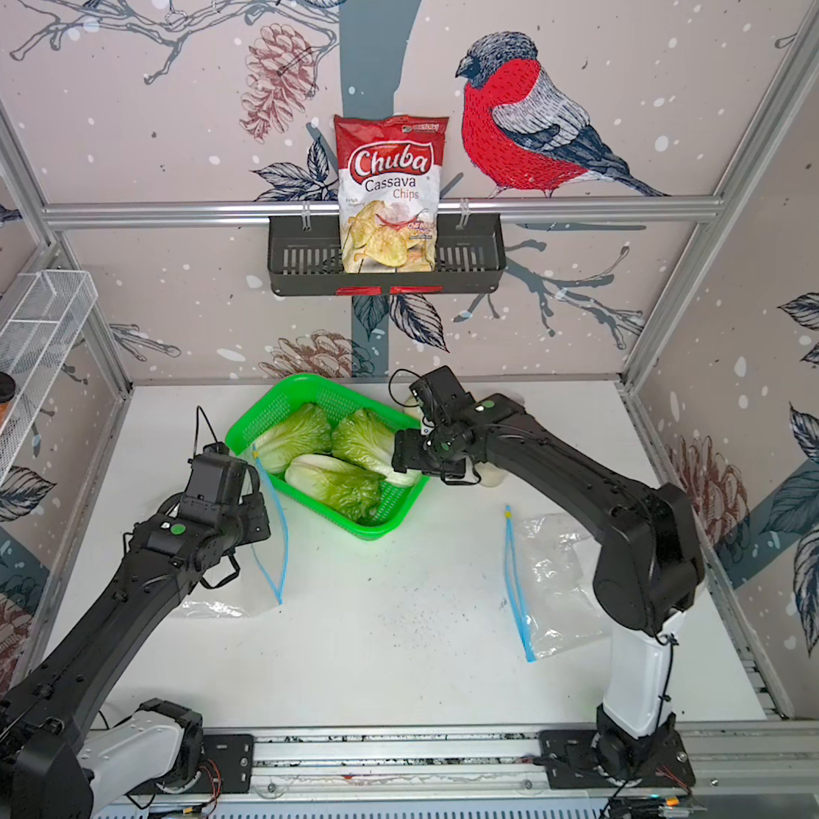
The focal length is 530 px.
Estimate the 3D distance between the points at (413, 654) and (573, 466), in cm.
44.3
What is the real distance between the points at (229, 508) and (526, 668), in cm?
54.1
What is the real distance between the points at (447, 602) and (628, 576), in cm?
44.7
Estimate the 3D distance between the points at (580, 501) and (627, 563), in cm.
7.5
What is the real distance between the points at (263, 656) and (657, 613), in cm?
58.2
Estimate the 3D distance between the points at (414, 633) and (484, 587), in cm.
15.0
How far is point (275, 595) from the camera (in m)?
0.794
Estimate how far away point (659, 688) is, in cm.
60.0
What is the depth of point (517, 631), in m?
0.865
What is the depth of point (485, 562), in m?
0.942
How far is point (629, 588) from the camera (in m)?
0.509
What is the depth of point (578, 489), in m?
0.553
